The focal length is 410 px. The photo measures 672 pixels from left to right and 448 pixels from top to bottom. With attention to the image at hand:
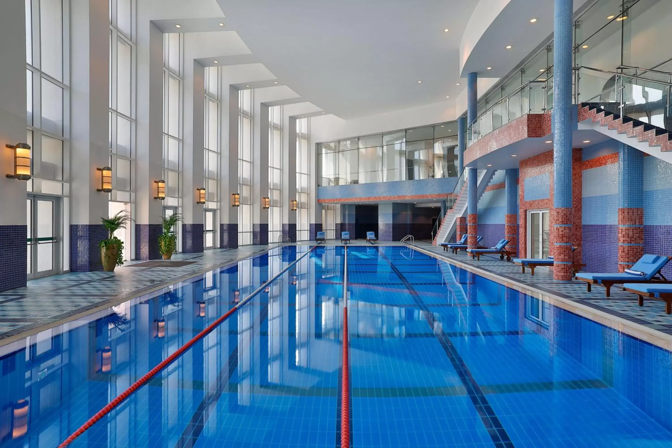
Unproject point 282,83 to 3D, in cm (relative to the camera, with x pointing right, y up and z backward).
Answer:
(-253, 664, -1916)

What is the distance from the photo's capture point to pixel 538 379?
420 cm

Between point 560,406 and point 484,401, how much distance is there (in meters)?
0.66

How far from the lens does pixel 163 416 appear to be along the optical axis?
3.42 meters

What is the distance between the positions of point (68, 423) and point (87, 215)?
884cm

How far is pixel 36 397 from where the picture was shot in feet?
12.2

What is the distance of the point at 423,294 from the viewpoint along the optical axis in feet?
28.5

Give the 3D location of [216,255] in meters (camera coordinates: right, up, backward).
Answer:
(-4.85, -1.27, -16.42)

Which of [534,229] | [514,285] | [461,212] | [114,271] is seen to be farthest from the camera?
[461,212]

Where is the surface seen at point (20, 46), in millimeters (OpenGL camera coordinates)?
(-6351, 3566, -8148)

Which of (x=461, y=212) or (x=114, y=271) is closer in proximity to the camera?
(x=114, y=271)

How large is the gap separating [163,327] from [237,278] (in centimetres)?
478

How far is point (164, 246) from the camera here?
14.2 metres

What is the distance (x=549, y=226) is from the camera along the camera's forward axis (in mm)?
12070

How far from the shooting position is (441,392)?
12.8 ft

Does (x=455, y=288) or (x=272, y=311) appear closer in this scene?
(x=272, y=311)

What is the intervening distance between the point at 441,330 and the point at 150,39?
1366 cm

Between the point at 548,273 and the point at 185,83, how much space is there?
49.9 ft

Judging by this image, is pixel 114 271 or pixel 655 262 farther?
pixel 114 271

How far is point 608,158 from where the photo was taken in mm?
10070

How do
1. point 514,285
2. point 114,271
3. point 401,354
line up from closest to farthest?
point 401,354 < point 514,285 < point 114,271

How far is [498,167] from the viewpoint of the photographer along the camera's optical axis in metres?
15.9

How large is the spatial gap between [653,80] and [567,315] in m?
5.21
